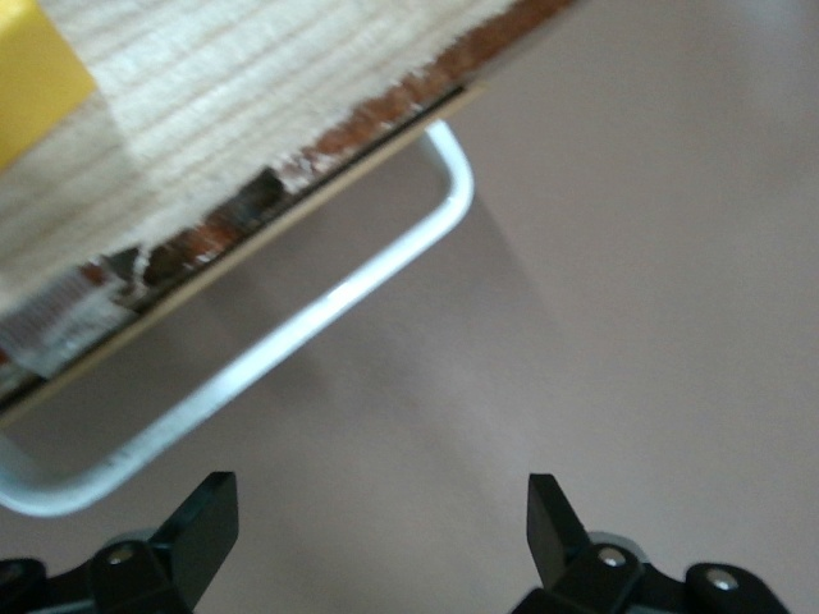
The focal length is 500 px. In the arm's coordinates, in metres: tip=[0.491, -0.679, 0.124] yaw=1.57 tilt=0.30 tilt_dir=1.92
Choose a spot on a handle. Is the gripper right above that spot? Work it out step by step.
Handle: pixel (320, 320)
Spot straight below the gripper: (333, 420)
Offset right in the picture ≈ -0.007 m
Offset up in the picture ≈ 0.061 m
Picture right, in the arm's axes = (cos(yaw), sin(yaw)) = (cos(1.57), sin(1.57)) = (0.001, 1.000)
Picture up, in the arm's axes = (-sin(yaw), cos(yaw)) = (-1.000, 0.001)
Move = offset right × picture right + offset up × picture up = -0.007 × (0.001, 1.000) + 0.061 × (-1.000, 0.001) = (-0.061, -0.007) m
Goal = tip + move = (0.491, -0.679) + (-0.061, -0.007) = (0.430, -0.686) m
Length of the move = √((-0.061)² + (-0.007)²) = 0.061 m
Lined up (within 0.02 m)? 0.061 ≥ 0.02, so no
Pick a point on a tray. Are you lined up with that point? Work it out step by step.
Tray: pixel (230, 102)
Spot straight below the gripper: (333, 420)
Offset right in the picture ≈ -0.047 m
Offset up in the picture ≈ 0.137 m
Picture right, in the arm's axes = (cos(yaw), sin(yaw)) = (cos(1.57), sin(1.57)) = (0.001, 1.000)
Picture up, in the arm's axes = (-sin(yaw), cos(yaw)) = (-1.000, 0.001)
Move = offset right × picture right + offset up × picture up = -0.047 × (0.001, 1.000) + 0.137 × (-1.000, 0.001) = (-0.137, -0.047) m
Goal = tip + move = (0.491, -0.679) + (-0.137, -0.047) = (0.354, -0.726) m
Length of the move = √((-0.137)² + (-0.047)²) = 0.145 m
Lined up (within 0.02 m)? 0.145 ≥ 0.02, so no
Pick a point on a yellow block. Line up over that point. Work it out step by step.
Yellow block: pixel (32, 72)
Spot straight below the gripper: (333, 420)
Offset right in the picture ≈ -0.100 m
Offset up in the picture ≈ 0.134 m
Picture right, in the arm's axes = (cos(yaw), sin(yaw)) = (cos(1.57), sin(1.57)) = (0.001, 1.000)
Picture up, in the arm's axes = (-sin(yaw), cos(yaw)) = (-1.000, 0.001)
Move = offset right × picture right + offset up × picture up = -0.100 × (0.001, 1.000) + 0.134 × (-1.000, 0.001) = (-0.134, -0.100) m
Goal = tip + move = (0.491, -0.679) + (-0.134, -0.100) = (0.357, -0.779) m
Length of the move = √((-0.134)² + (-0.100)²) = 0.167 m
Lined up already (within 0.02 m)? 0.167 ≥ 0.02, so no
